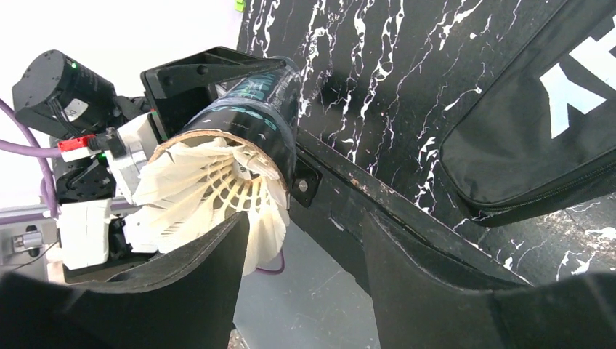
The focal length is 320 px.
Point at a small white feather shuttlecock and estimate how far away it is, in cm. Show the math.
Location: (197, 187)
Edges: (140, 181), (288, 220)
Size in the image = √((288 − 140)² + (220 − 181)²) = 153 px
Actual size ≈ 6.6 cm
Depth = focal length × actual size / size in the image = 320 × 6.6 / 153 = 13.8 cm
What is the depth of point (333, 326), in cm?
51.2
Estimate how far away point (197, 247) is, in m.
0.10
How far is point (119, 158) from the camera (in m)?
0.23
